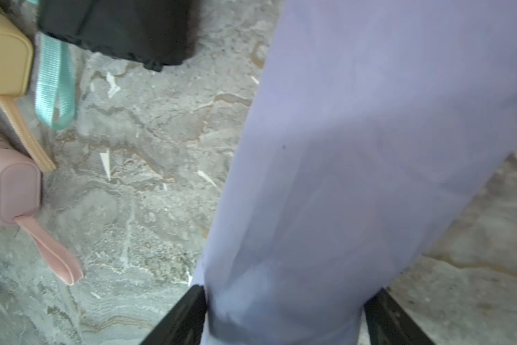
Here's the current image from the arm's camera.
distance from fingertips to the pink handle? Approx. 19.9 cm.
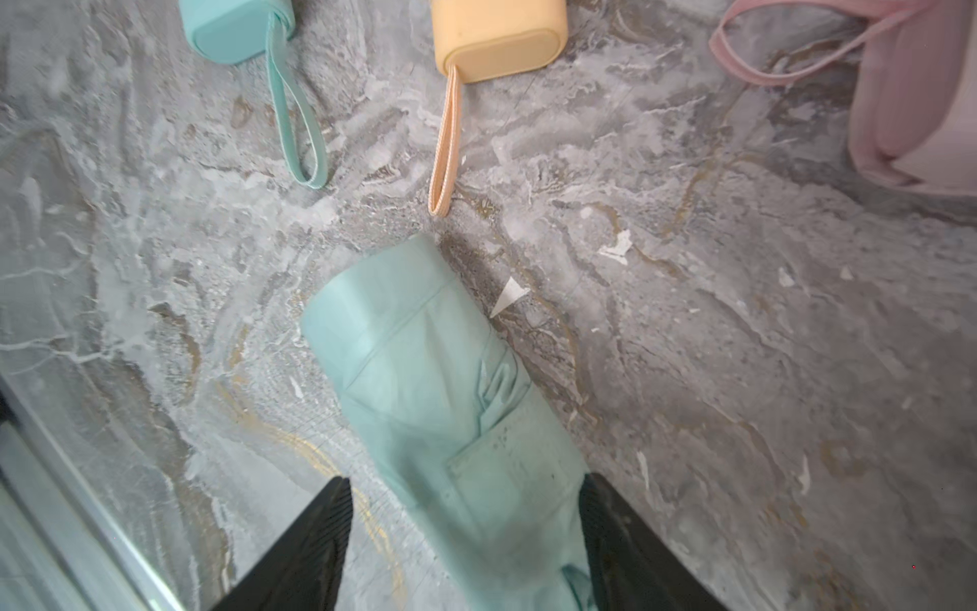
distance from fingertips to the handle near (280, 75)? Approx. 18.8 cm.
